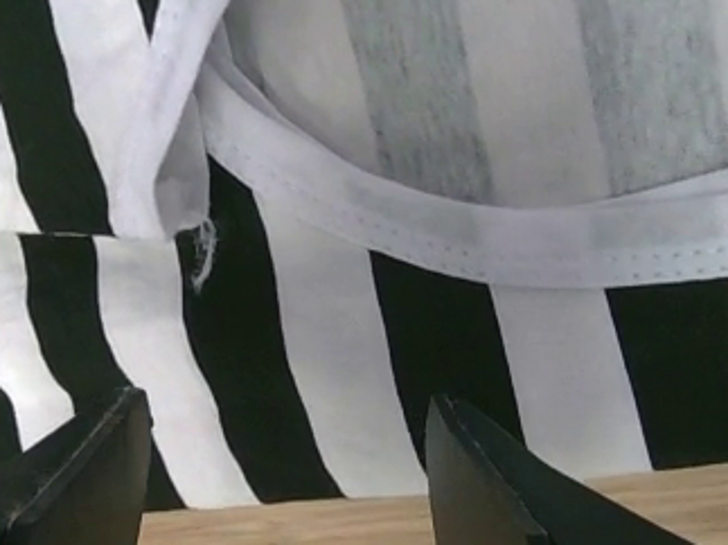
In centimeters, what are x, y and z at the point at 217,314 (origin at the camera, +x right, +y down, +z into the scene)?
(-3.0, 0.8, 17.7)

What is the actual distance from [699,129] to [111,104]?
105 millimetres

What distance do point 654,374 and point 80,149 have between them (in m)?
0.116

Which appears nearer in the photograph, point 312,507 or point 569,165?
point 569,165

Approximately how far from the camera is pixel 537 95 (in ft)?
0.508

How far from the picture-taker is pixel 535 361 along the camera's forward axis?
0.546 feet

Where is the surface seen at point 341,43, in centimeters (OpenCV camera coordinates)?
(-0.4, -4.2, 16.3)

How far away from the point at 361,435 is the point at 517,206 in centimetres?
5.7

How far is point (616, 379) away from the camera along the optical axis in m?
0.164

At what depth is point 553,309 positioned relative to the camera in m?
0.163

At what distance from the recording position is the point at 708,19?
0.144 m

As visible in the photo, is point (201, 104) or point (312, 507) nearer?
point (201, 104)

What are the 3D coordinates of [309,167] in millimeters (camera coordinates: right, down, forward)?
(-10, -20, 168)

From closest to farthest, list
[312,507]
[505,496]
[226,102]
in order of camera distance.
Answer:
[505,496] → [226,102] → [312,507]

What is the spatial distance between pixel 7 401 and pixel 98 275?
4.5 centimetres

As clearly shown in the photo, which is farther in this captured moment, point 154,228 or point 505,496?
point 154,228

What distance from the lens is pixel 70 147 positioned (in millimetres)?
172

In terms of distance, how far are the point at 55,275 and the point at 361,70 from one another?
0.081 metres

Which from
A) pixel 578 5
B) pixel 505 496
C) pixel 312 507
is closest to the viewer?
pixel 505 496

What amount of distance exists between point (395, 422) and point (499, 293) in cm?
3.4

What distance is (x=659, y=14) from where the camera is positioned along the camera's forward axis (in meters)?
0.146

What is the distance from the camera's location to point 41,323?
0.193m

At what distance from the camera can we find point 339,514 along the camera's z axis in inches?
7.48
